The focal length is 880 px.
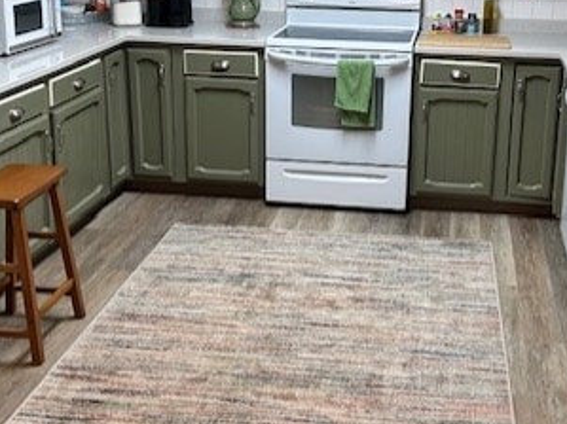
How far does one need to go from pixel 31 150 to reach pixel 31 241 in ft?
1.50

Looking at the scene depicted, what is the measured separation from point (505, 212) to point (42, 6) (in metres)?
2.49

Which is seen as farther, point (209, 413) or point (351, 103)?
point (351, 103)

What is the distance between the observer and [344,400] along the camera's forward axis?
9.47 feet

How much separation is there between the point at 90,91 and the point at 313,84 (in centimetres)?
108

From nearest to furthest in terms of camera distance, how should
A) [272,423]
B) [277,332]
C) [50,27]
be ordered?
[272,423] → [277,332] → [50,27]

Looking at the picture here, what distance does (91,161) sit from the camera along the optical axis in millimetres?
4287

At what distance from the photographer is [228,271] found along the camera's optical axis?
3846mm

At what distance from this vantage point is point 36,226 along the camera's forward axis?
3.81 m

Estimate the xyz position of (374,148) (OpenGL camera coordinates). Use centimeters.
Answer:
(46, 32, -438)

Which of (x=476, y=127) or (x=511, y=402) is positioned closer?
(x=511, y=402)

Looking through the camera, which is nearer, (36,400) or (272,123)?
(36,400)

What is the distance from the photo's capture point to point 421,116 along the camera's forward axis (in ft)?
14.2

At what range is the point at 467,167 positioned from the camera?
4.37m

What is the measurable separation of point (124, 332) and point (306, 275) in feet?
2.76

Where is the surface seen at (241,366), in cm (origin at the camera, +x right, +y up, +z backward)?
(-14, -53, -310)

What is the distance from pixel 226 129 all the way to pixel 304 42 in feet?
2.08

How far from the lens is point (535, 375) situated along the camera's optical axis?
3.01 meters

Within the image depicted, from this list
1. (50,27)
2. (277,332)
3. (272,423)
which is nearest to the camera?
(272,423)

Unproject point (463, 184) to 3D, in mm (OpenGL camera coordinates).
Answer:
(916, 139, -4405)

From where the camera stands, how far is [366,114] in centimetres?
428

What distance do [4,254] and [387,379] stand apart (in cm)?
158

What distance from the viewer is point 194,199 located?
187 inches
